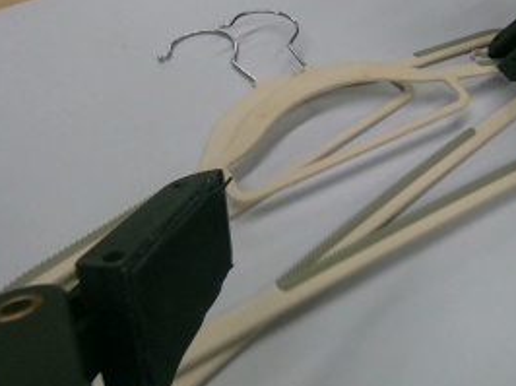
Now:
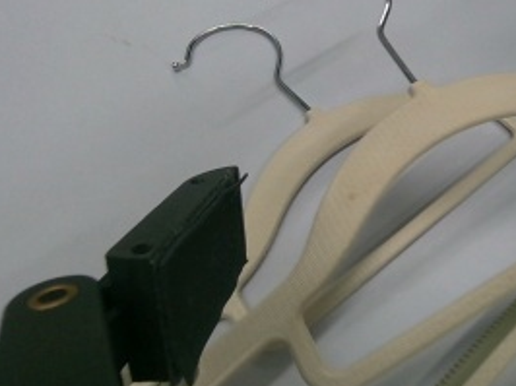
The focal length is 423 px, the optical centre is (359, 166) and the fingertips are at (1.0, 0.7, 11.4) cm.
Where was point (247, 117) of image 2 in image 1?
[211, 87]
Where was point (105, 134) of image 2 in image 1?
[110, 102]
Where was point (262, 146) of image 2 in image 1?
[223, 104]
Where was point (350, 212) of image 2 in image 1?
[260, 124]
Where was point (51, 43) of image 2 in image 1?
[69, 48]
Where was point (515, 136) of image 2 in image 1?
[405, 90]
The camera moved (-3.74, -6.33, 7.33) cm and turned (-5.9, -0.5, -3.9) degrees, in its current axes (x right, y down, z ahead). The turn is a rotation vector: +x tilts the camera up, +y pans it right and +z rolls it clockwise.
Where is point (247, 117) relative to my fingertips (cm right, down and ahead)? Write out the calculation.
Same point in image 1: (211, 87)
Lens distortion: small
With the camera's turn undone = (211, 87) rotated by (5.9, 0.5, 3.9) degrees = (219, 31)
Disparity in y = 31 - 117 = -86 px
Pixels from centre = 31 - 166 = -135 px
Depth = (focal length * move down - pixels from centre * move ahead) / disparity = (423 * (-6.33) - (-135) * 7.33) / (-86) = (-2677.59 - (-989.55)) / (-86) = -1688.04 / (-86) = 19.6 cm
Right of the camera = (x - centre x) * depth / focal length = (247 - 359) * 19.6 / 423 = -5.2 cm
Down from the camera = (y - centre y) * depth / focal length = (117 - 166) * 19.6 / 423 = -2.3 cm
From the fingertips = (right, down, depth) - fingertips = (-5.2, -2.3, 19.6) - (1.0, 0.7, 11.4) = (-6.2, -3.0, 8.2) cm
Between the fingers? no
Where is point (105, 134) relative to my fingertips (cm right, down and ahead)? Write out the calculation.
Same point in image 1: (110, 102)
Lens distortion: small
With the camera's turn undone = (110, 102) rotated by (5.9, 0.5, 3.9) degrees = (116, 40)
Disparity in y = 40 - 134 = -94 px
Pixels from centre = 40 - 166 = -126 px
Depth = (focal length * move down - pixels from centre * move ahead) / disparity = (423 * (-6.33) - (-126) * 7.33) / (-94) = (-2677.59 - (-923.58)) / (-94) = -1754.01 / (-94) = 18.7 cm
Right of the camera = (x - centre x) * depth / focal length = (105 - 359) * 18.7 / 423 = -11.2 cm
Down from the camera = (y - centre y) * depth / focal length = (134 - 166) * 18.7 / 423 = -1.4 cm
From the fingertips = (right, down, depth) - fingertips = (-11.2, -1.4, 18.7) - (1.0, 0.7, 11.4) = (-12.2, -2.1, 7.3) cm
Between the fingers? no
